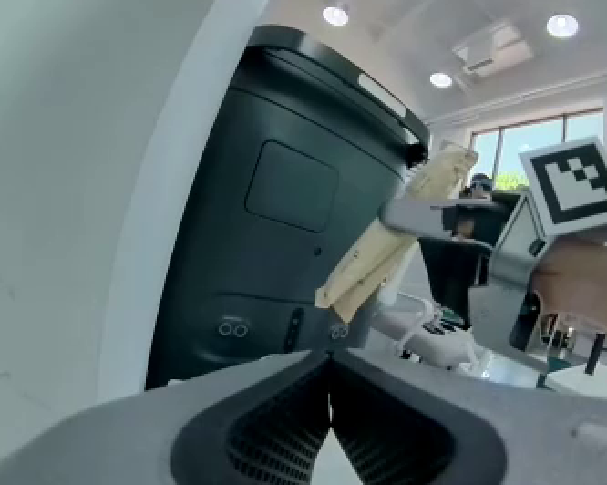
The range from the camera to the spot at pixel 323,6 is 172 inches.
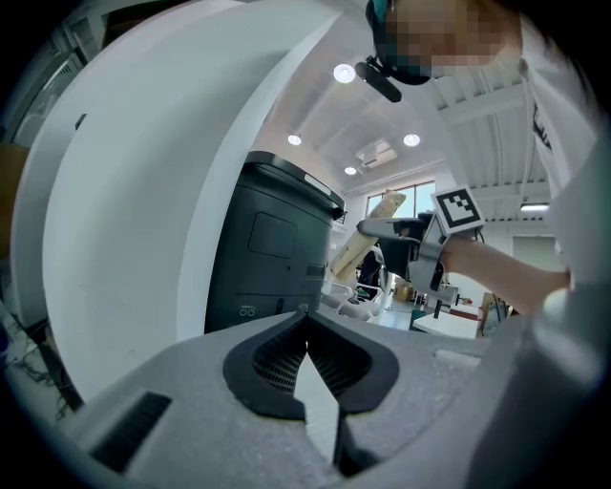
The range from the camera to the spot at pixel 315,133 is 182 inches.
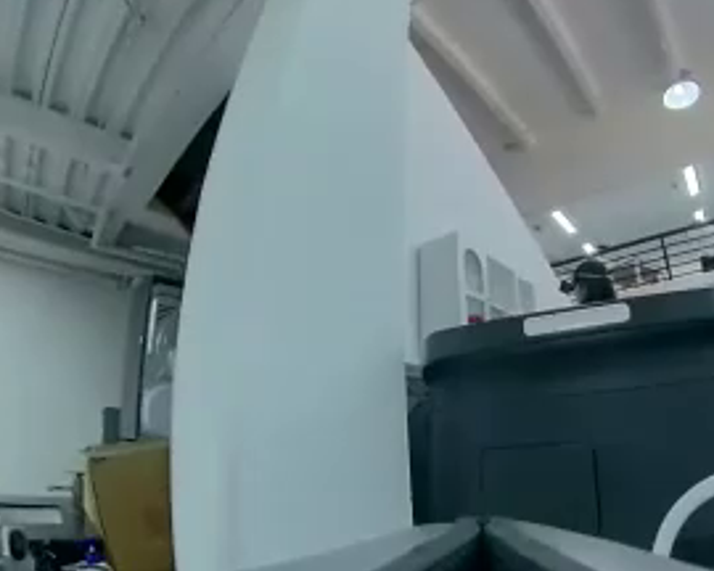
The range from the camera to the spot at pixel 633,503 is 14 inches.
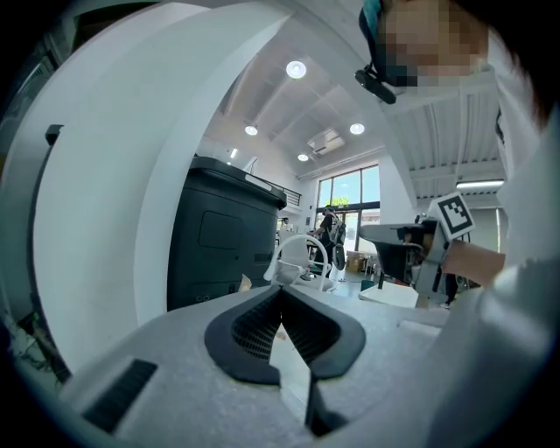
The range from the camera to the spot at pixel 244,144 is 202 inches.
